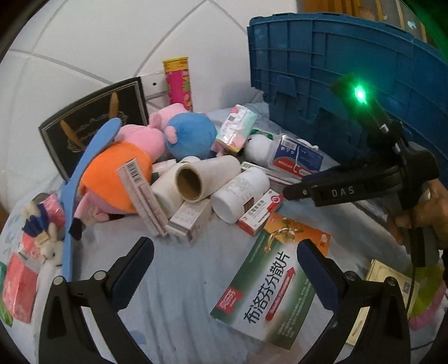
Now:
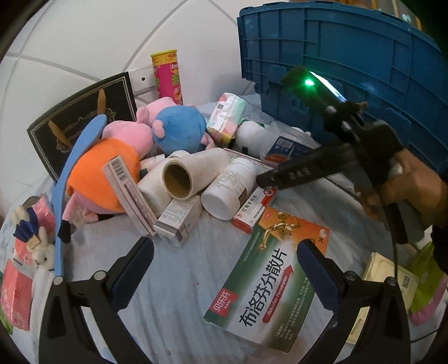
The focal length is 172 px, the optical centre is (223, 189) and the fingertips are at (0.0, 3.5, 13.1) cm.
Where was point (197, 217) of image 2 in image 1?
[206, 219]
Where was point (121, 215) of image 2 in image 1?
[133, 216]
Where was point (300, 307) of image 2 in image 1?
[301, 306]
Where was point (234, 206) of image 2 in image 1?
[241, 210]
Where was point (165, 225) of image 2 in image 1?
[177, 226]
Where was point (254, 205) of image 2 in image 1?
[260, 209]
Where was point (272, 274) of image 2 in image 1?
[275, 275]
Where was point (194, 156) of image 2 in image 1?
[206, 162]
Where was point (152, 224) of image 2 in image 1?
[164, 224]
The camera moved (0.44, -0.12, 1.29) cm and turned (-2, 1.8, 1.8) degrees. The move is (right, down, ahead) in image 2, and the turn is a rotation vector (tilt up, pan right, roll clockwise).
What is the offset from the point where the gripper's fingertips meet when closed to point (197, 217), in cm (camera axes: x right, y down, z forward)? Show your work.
Same point in image 1: (206, 219)
Lens distortion: small
With the camera's turn undone = (206, 219) rotated by (2, -1.8, -1.8) degrees = (201, 214)
Disparity in x = 201 - 197 = 4 px, too small to triangulate
Estimated depth ≈ 20.8 cm
Right of the camera = (x - centre x) · depth / focal length = (197 - 223) · 20.8 / 172 = -3.1 cm
Down from the camera = (y - centre y) · depth / focal length = (217 - 189) · 20.8 / 172 = 3.4 cm
From the fingertips = (right, down, depth) - fingertips = (-3.1, 3.4, 20.8) - (0.0, 3.5, 13.1) = (-3.1, -0.1, 7.7) cm
Between the fingers? no
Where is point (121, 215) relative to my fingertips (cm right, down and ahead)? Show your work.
Same point in image 1: (133, 216)
Lens distortion: too large to triangulate
Estimated depth ≈ 22.0 cm
Right of the camera ≈ -15.0 cm
Down from the camera ≈ 3.9 cm
From the fingertips = (right, down, depth) - fingertips = (-15.0, 3.9, 22.0) - (0.0, 3.5, 13.1) = (-15.0, 0.4, 8.9) cm
Between the fingers? no
